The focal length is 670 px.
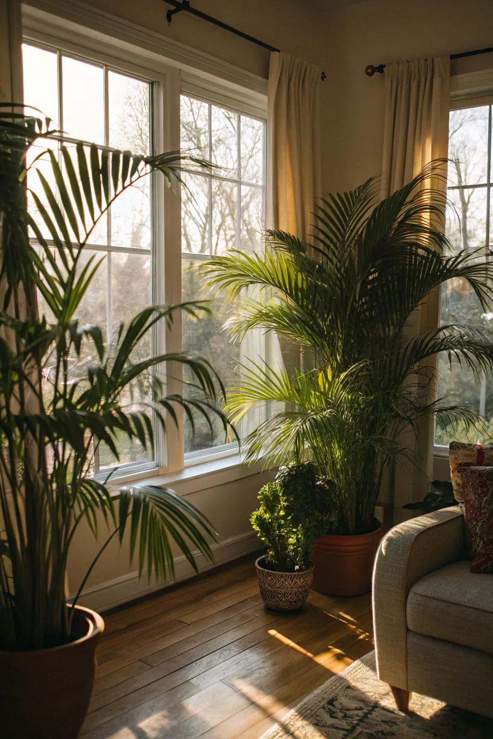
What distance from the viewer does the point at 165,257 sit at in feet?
10.3

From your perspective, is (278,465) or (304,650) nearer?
(304,650)

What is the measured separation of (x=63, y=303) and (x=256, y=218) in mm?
2079

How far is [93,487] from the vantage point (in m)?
1.77

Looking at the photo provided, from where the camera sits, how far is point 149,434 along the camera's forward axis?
154cm

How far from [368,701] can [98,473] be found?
4.65 feet

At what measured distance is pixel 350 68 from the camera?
3.93 meters

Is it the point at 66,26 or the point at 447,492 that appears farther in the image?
the point at 447,492

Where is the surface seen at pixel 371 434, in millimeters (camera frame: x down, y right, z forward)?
(307, 594, 3156)

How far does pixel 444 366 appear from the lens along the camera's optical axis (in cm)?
370

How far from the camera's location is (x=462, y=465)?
8.29ft

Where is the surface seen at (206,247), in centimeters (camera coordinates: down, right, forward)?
(-63, -21, 345)

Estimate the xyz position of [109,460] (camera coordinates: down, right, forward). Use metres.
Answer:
(0.41, -0.61, 2.98)

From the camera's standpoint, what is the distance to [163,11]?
117 inches

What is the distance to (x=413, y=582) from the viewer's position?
2.20 metres

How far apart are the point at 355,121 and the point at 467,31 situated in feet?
2.43

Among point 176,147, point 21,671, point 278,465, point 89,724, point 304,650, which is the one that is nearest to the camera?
point 21,671

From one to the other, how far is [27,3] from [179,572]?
2.51 m

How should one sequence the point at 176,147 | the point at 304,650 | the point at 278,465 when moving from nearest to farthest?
1. the point at 304,650
2. the point at 176,147
3. the point at 278,465

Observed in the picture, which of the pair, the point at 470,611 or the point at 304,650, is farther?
the point at 304,650

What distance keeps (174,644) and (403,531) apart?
1.05 meters

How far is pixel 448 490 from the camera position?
3.16 m

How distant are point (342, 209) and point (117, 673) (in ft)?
9.04
